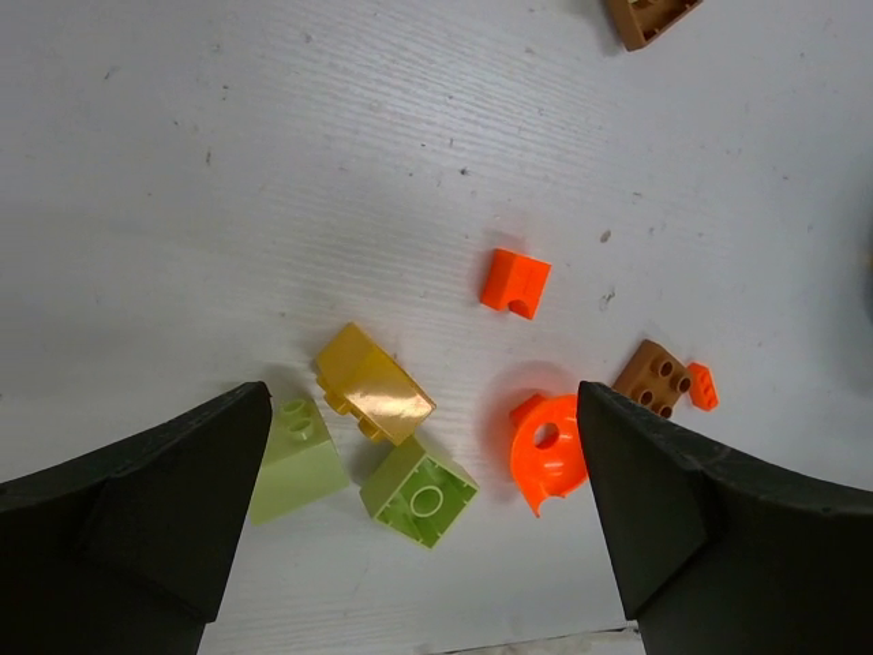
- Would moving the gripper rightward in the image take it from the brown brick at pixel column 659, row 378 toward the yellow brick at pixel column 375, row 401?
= no
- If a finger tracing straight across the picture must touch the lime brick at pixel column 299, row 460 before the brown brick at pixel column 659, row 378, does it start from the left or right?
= left
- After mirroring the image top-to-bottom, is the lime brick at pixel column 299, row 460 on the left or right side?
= left
